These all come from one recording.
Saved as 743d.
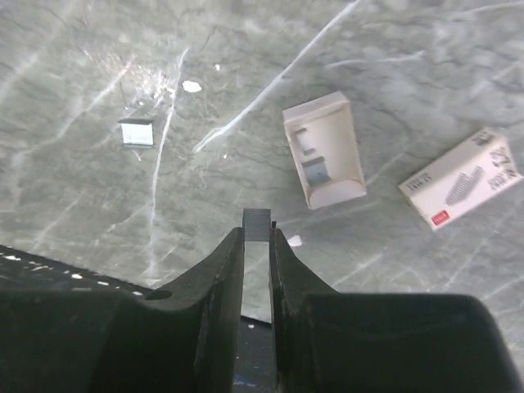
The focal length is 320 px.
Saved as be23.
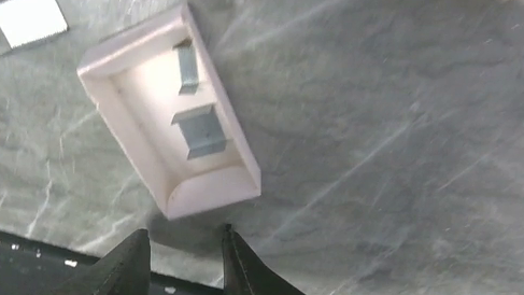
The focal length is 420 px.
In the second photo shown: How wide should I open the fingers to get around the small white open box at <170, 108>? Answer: 0.033 metres
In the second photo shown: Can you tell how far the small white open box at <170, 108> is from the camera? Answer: 0.122 metres
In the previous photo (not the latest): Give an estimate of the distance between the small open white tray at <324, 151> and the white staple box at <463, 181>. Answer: 0.074 metres
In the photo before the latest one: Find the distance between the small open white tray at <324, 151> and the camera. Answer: 0.161 metres
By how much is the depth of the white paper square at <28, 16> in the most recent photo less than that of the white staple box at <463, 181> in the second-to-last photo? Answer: 0.051 metres
